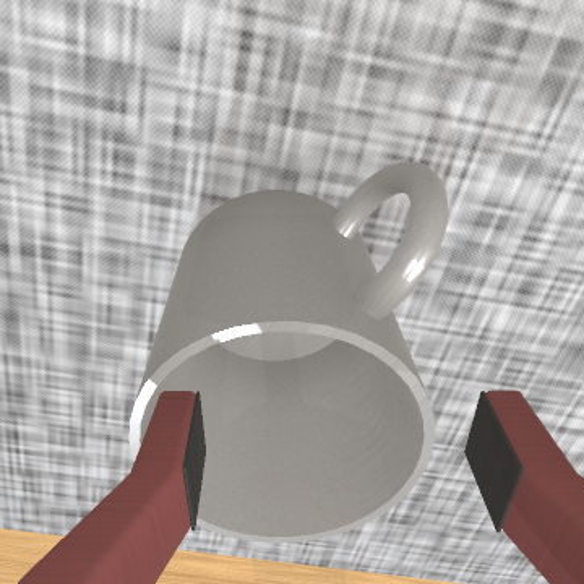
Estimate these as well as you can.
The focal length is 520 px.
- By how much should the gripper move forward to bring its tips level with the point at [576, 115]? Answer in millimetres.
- 105 millimeters.
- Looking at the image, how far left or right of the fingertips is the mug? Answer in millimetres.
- Left by 5 millimeters.
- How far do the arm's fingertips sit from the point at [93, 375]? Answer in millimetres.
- 159 millimeters.
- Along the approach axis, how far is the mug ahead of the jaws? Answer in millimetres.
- 70 millimeters.
